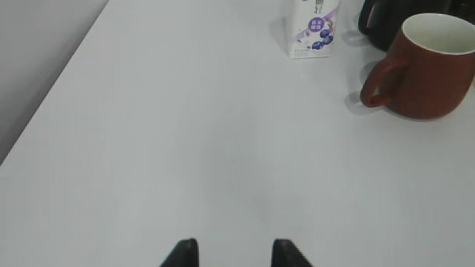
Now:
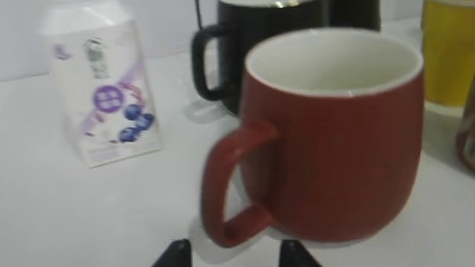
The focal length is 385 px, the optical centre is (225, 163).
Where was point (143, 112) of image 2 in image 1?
[329, 34]
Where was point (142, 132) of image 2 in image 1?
[324, 45]
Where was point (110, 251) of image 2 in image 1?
[307, 100]
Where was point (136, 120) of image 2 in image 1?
[324, 38]
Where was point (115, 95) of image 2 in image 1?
[320, 23]
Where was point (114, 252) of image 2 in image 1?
[309, 100]
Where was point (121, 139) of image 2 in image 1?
[312, 47]
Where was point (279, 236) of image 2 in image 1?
[389, 111]
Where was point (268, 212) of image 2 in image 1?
[388, 98]
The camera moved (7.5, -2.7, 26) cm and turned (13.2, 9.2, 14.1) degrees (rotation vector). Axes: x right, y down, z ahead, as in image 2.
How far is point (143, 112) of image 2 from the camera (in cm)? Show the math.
Match in image 1: (329, 34)
Lens distortion: small
With the camera's turn undone = (329, 34) rotated by (-13.2, -9.2, -14.1) degrees = (240, 116)
Parallax in x = 240 − 143 = 97 px
Pixels from centre = 240 − 225 = 15 px
Depth = (focal length × move right − pixels from centre × move ahead) ÷ parallax = (385 × 7.5 − 15 × 26) ÷ 97 = (2887.5 − 390) ÷ 97 = 2497.5 ÷ 97 = 25.7 cm
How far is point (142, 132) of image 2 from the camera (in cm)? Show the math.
Match in image 1: (324, 45)
Lens distortion: small
With the camera's turn undone = (324, 45) rotated by (-13.2, -9.2, -14.1) degrees = (239, 126)
Parallax in x = 239 − 142 = 97 px
Pixels from centre = 239 − 225 = 14 px
Depth = (focal length × move right − pixels from centre × move ahead) ÷ parallax = (385 × 7.5 − 14 × 26) ÷ 97 = (2887.5 − 364) ÷ 97 = 2523.5 ÷ 97 = 26.0 cm
